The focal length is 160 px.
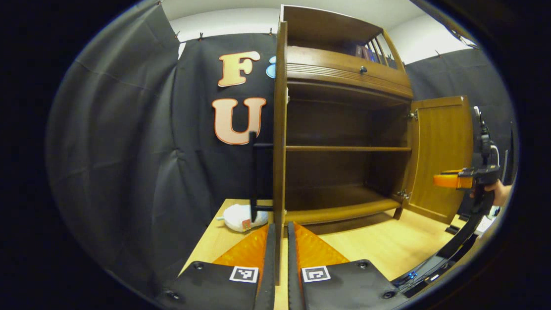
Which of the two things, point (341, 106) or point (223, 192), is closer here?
point (341, 106)

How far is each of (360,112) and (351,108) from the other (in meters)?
0.06

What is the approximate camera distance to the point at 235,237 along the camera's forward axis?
0.48 metres

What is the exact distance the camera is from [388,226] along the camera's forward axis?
0.49 meters

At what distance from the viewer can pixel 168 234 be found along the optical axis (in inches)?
24.42

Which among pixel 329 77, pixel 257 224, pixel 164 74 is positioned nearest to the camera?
pixel 329 77

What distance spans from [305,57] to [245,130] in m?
0.59

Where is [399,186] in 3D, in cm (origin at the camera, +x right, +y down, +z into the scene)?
(55.8, 16.5, 54.4)

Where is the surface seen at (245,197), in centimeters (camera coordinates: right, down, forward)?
(-19.8, 31.9, 100.4)

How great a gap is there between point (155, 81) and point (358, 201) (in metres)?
1.27

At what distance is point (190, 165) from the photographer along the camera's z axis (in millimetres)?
898

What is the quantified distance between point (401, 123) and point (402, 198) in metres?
0.37

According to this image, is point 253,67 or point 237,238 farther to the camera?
point 253,67

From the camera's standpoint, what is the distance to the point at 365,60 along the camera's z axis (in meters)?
0.41

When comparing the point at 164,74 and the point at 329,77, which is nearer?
the point at 329,77

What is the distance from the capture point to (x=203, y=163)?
957 mm

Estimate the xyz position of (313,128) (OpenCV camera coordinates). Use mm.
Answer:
(191, -151, 768)

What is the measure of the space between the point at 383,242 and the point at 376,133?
2.047 feet

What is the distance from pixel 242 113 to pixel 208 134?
0.867 ft

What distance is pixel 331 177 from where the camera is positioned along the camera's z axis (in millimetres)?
828

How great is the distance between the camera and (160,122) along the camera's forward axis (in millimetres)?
699

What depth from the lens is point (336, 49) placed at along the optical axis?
0.73 m

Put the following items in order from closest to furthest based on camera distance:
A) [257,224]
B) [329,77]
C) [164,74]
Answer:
1. [329,77]
2. [257,224]
3. [164,74]
